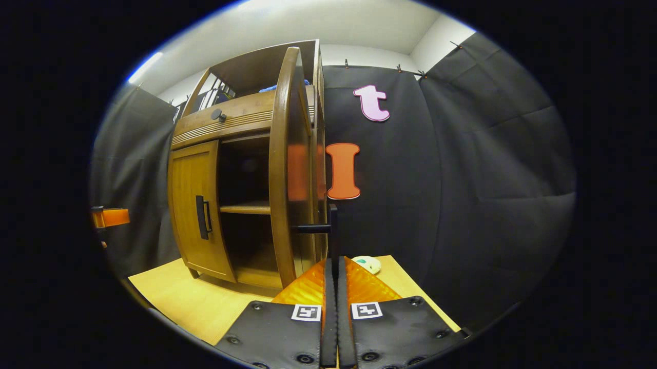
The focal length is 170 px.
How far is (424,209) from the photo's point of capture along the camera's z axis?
79.7 centimetres

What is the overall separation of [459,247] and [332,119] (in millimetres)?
1054

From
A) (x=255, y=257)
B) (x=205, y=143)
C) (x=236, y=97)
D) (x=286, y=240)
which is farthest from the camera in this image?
(x=236, y=97)

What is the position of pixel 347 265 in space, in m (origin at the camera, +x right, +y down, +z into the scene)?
(0.014, 0.070, 0.117)

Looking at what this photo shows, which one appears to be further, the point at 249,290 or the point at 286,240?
the point at 249,290

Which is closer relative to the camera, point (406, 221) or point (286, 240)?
point (286, 240)

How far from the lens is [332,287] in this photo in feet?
0.278

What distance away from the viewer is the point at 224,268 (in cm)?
40.4

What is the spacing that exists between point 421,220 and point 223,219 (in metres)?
0.925

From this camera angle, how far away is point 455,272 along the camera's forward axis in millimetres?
575

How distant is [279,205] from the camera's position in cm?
13.9

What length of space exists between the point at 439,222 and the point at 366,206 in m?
0.449

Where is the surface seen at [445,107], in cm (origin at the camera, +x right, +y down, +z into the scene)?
(70.4, -56.0, 70.0)

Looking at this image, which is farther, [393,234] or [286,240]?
[393,234]

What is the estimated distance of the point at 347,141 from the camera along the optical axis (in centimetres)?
85.4

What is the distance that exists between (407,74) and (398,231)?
4.220 ft

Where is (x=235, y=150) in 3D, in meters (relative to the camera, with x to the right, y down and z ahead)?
(-0.342, -0.155, 0.518)

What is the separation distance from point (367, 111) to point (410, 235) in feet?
2.750

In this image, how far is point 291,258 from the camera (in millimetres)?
141

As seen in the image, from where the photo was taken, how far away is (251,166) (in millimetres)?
742

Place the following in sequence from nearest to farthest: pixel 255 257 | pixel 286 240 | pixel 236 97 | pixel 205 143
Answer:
pixel 286 240 < pixel 205 143 < pixel 255 257 < pixel 236 97

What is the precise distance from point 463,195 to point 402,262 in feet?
1.797

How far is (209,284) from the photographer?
17.04 inches
